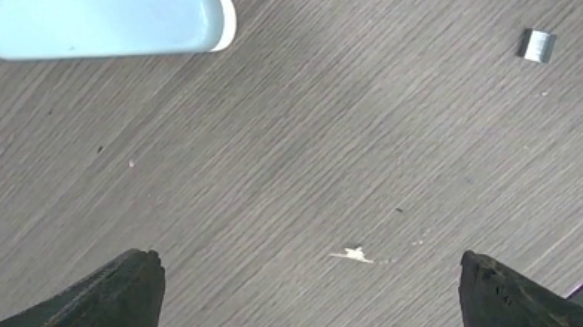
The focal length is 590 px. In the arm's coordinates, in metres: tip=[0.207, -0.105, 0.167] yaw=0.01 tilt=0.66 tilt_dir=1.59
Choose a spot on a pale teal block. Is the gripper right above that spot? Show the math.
Pale teal block: pixel (107, 21)
Going straight down, the gripper lands at: (312, 158)
Offset right in the picture ≈ -0.083 m
Offset up in the picture ≈ 0.065 m
Picture right, in the arm's axes = (cos(yaw), sin(yaw)) = (cos(0.01), sin(0.01)) = (1.000, 0.010)
Picture up, in the arm's axes = (-sin(yaw), cos(yaw)) = (-0.010, 1.000)
Move = offset right * picture right + offset up * picture up = -0.083 * (1.000, 0.010) + 0.065 * (-0.010, 1.000) = (-0.084, 0.064) m
Goal = tip + move = (0.207, -0.105) + (-0.084, 0.064) = (0.123, -0.041) m
Length of the move = sqrt((-0.084)^2 + 0.064^2) = 0.106 m
Lined up (within 0.02 m)? 0.106 >= 0.02, so no
